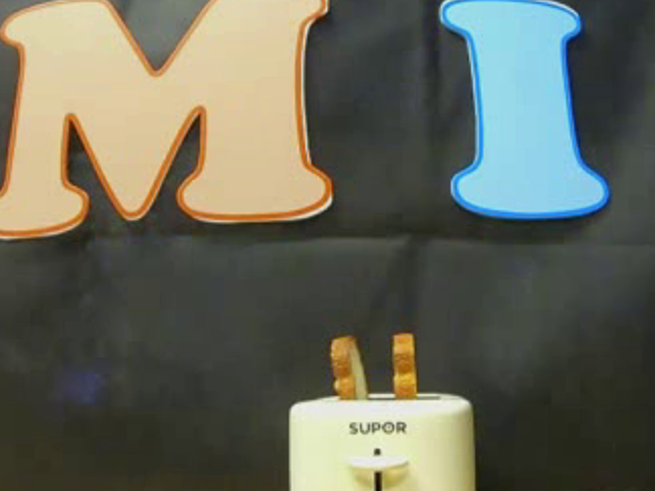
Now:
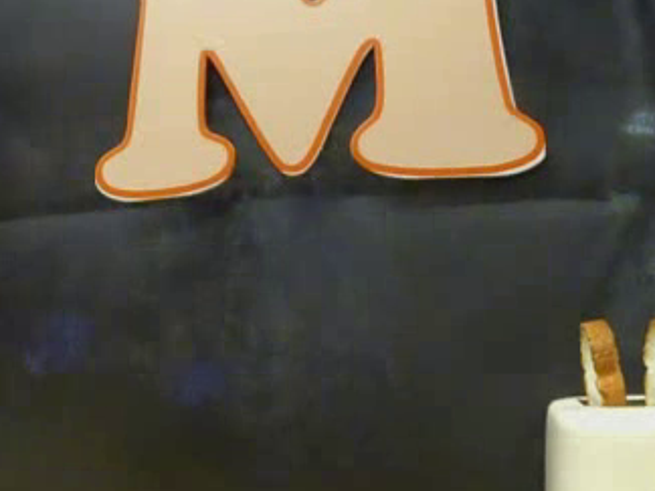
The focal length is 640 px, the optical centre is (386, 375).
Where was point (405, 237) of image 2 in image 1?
[220, 268]
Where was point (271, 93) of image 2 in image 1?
[118, 151]
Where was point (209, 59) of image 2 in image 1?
[71, 120]
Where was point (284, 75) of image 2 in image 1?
[128, 136]
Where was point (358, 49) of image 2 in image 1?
[188, 114]
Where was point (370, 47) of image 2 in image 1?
[198, 113]
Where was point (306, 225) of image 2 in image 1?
[142, 259]
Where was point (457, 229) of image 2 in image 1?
[257, 262]
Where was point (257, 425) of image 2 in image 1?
[105, 418]
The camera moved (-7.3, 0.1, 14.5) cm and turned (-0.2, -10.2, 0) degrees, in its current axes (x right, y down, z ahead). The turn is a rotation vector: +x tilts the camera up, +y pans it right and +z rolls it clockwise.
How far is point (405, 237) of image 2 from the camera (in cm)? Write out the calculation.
Same point in image 1: (220, 268)
Lens distortion: too large to triangulate
Depth by eye ≈ 50.6 cm
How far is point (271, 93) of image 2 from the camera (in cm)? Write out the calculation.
Same point in image 1: (118, 151)
Lens distortion: too large to triangulate
Depth by eye ≈ 49.6 cm
